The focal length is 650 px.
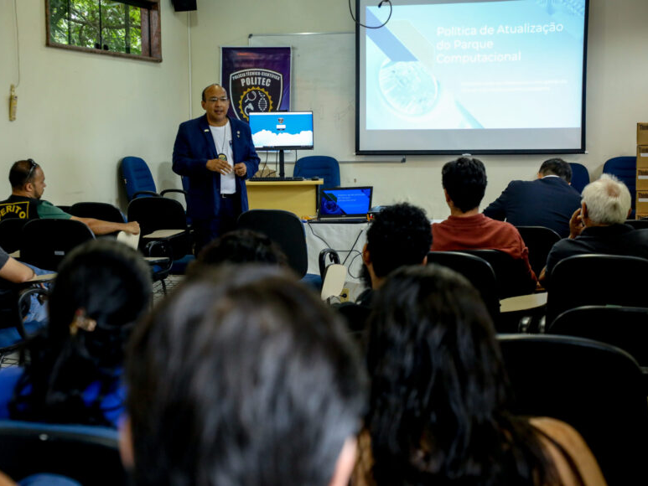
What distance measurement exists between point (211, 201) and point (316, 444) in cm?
410

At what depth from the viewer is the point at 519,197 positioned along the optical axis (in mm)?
3953

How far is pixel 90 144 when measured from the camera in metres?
5.83

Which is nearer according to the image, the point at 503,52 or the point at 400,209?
the point at 400,209

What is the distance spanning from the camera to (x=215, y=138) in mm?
4510

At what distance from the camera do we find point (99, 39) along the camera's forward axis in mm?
6002

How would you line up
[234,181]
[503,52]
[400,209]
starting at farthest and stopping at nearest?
[503,52], [234,181], [400,209]

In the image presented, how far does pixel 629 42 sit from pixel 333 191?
4.22 m

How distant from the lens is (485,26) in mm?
6760

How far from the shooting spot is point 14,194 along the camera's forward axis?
12.1 feet

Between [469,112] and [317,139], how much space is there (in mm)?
1713

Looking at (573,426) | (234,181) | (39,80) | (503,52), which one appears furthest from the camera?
(503,52)

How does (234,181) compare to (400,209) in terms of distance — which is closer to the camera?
(400,209)

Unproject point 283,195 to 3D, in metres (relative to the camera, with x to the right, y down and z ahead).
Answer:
(-0.31, -0.36, 4.91)

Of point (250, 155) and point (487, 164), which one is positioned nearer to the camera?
point (250, 155)

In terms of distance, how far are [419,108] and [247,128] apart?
297cm

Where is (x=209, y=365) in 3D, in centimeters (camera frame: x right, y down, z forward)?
(-8, 8, 44)

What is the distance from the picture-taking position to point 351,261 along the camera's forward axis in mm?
4565

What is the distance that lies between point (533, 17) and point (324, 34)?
2.22 meters

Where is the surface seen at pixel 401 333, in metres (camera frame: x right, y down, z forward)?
(0.11, 0.12, 0.87)

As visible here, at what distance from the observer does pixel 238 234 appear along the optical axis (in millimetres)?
1752

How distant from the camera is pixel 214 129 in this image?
4.51m

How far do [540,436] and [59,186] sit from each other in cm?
523
